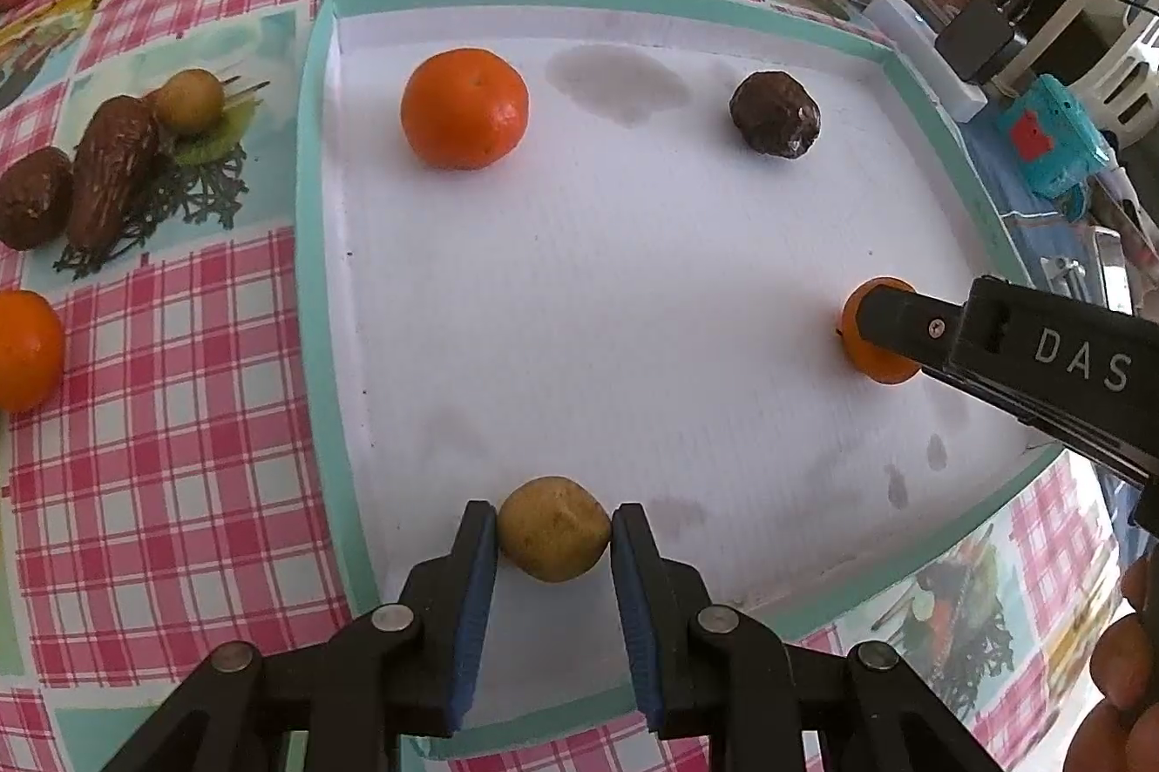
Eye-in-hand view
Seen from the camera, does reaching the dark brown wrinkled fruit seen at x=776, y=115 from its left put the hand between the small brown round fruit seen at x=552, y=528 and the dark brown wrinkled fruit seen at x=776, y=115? yes
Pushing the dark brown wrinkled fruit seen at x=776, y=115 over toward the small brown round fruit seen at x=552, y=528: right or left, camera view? left
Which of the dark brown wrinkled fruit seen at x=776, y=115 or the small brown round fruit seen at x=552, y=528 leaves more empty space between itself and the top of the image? the small brown round fruit
